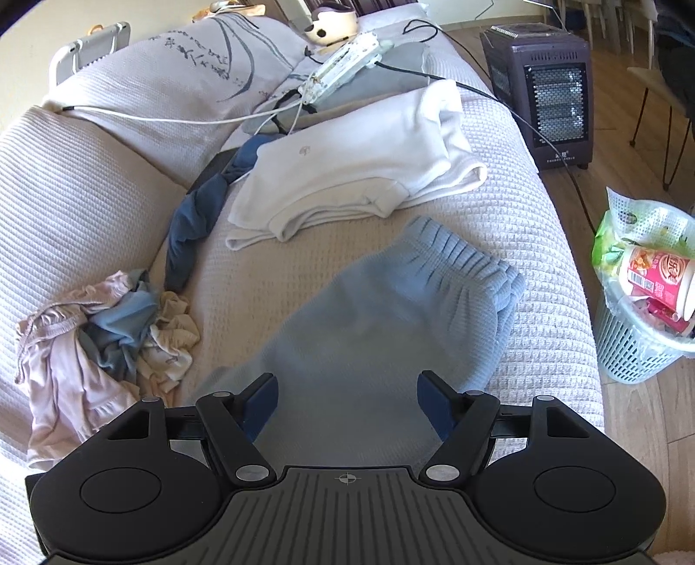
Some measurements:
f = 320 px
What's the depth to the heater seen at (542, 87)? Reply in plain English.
The distance from the camera to the heater seen at (542, 87) is 57.2 centimetres.
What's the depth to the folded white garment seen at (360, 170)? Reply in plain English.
The distance from the camera to the folded white garment seen at (360, 170) is 34.9 centimetres.
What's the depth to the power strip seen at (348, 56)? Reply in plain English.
The distance from the camera to the power strip seen at (348, 56) is 45.4 centimetres.
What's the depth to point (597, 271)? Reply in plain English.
The distance from the camera to point (597, 271) is 34.0 centimetres.
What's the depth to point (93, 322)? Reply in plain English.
The distance from the camera to point (93, 322) is 32.9 centimetres.
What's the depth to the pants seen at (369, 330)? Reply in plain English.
The distance from the camera to the pants seen at (369, 330) is 22.4 centimetres.
